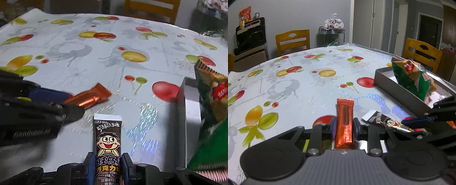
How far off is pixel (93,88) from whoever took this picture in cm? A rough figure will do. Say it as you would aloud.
Twenty-four centimetres.
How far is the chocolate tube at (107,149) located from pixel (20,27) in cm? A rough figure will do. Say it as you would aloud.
Fifty-eight centimetres.
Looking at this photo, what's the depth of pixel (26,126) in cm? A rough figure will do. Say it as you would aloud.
Ten centimetres.
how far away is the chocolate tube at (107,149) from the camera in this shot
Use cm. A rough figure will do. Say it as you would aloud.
Fourteen centimetres.
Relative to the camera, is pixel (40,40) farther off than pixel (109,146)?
Yep.
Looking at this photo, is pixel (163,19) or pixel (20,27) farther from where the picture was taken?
Pixel (163,19).
